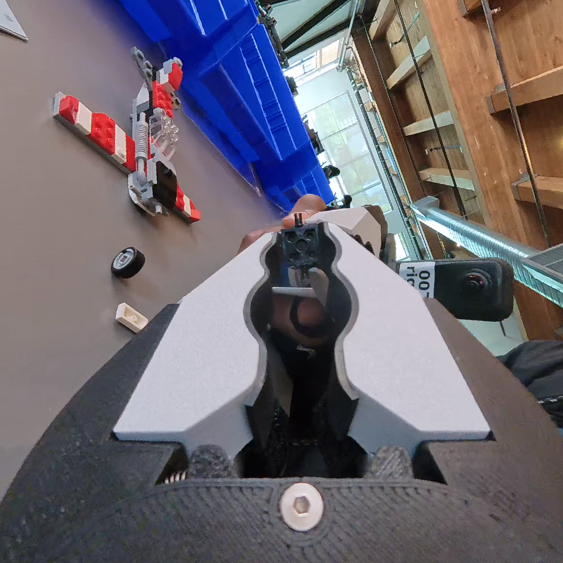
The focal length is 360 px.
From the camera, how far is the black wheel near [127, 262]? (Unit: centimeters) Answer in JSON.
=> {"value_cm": 17}
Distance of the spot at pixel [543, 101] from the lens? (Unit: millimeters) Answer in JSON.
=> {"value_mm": 3770}
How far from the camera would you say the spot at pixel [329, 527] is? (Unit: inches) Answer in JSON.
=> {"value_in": 2}
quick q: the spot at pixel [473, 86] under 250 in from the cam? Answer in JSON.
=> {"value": true}
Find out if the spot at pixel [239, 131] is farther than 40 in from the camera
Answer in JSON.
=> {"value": false}
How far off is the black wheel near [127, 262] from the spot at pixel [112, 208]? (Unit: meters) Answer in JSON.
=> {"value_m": 0.04}
